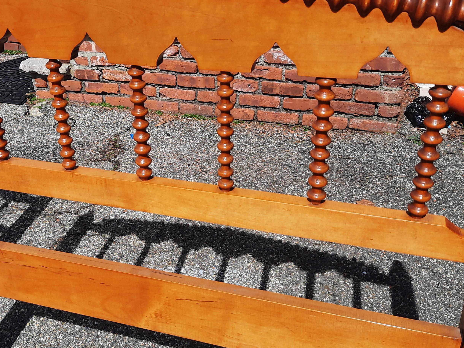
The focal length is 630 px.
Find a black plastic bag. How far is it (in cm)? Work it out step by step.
Position in the image: (423, 113)
Edge pixels: (405, 110), (453, 118)
Size in pixels = √((453 − 405)² + (118 − 110)²) = 49 px
Physical size ≈ 17.5 cm
Depth = focal length × physical size ÷ size in pixels = 630 × 17.5 ÷ 49 = 225.0 cm
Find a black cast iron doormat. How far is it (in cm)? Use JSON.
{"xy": [3, 82], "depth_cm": 292.2}
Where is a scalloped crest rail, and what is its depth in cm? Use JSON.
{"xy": [199, 17], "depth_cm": 96.1}
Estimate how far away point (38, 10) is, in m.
1.03
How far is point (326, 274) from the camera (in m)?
1.57
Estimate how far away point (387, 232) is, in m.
0.97
